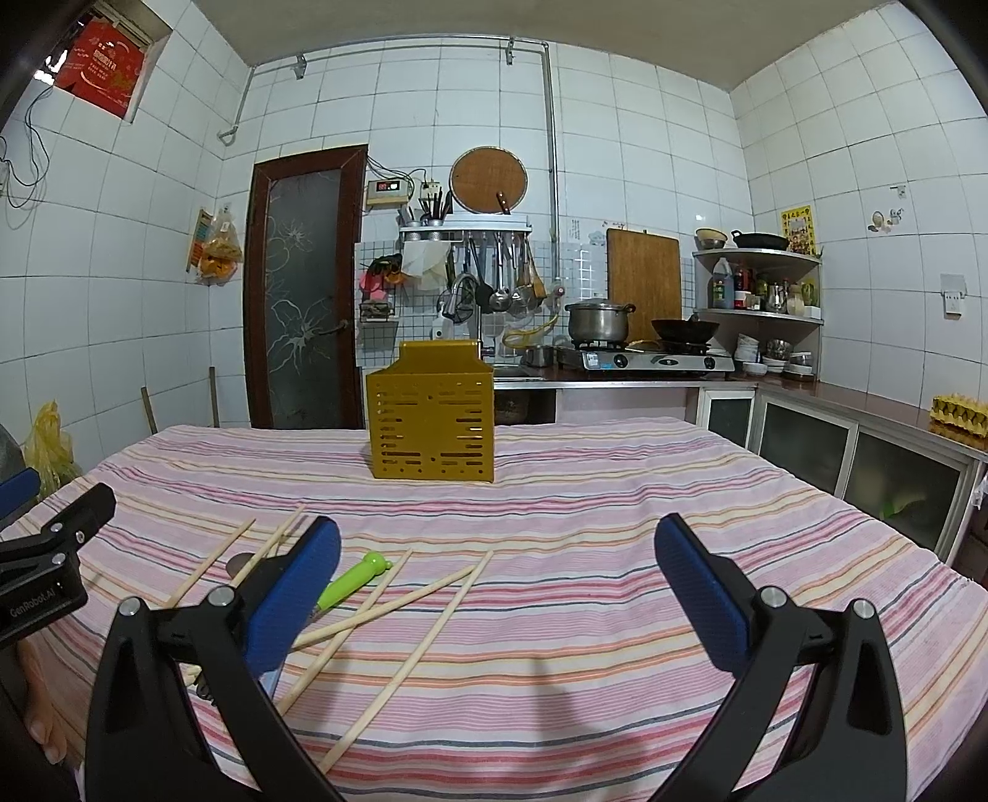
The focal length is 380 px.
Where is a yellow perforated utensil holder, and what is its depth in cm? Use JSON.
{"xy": [430, 405], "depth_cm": 43.8}
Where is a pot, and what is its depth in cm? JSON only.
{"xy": [598, 318], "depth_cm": 139.3}
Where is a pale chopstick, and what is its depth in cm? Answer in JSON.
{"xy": [409, 664], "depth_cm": 17.3}
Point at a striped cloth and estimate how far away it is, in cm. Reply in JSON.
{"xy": [571, 680], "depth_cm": 16.3}
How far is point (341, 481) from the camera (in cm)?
43.0
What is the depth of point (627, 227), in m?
1.726
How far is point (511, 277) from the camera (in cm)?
164.9
